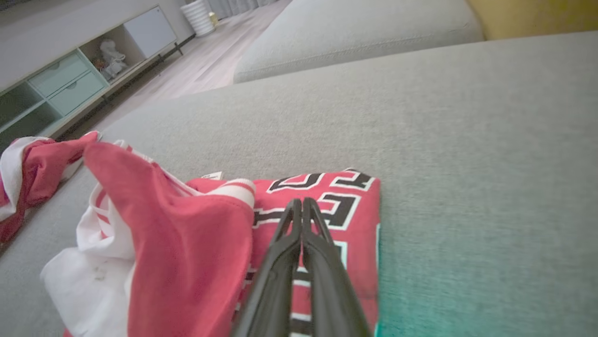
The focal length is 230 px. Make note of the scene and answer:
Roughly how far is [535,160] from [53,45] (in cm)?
297.7

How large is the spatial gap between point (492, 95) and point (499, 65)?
6.0 cm

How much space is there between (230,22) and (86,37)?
1.754 meters

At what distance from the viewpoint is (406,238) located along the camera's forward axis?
0.431ft

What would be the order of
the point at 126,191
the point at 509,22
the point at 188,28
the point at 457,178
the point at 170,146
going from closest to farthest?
the point at 126,191
the point at 457,178
the point at 170,146
the point at 509,22
the point at 188,28

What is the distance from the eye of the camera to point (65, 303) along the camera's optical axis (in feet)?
0.398

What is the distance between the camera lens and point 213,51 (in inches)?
88.68

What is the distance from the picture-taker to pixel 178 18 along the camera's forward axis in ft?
9.316

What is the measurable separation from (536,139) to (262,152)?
0.206m

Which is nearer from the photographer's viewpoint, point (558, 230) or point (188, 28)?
point (558, 230)

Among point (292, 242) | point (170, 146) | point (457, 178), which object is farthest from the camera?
point (170, 146)

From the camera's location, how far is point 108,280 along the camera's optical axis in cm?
12.8

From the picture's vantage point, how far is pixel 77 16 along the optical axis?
190.4 cm

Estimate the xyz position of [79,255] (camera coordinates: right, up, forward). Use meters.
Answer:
(-0.135, -0.042, 0.136)

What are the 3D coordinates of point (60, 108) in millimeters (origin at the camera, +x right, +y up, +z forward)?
(-1744, 575, 1592)

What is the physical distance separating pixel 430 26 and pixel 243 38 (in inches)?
92.71

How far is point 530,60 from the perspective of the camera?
205mm

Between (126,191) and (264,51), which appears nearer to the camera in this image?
(126,191)

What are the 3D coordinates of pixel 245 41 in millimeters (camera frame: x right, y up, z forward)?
(-509, 1370, 2139)

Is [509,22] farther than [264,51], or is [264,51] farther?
[264,51]

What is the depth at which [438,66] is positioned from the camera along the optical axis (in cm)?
23.9

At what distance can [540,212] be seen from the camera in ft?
0.388

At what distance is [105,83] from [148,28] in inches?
29.38
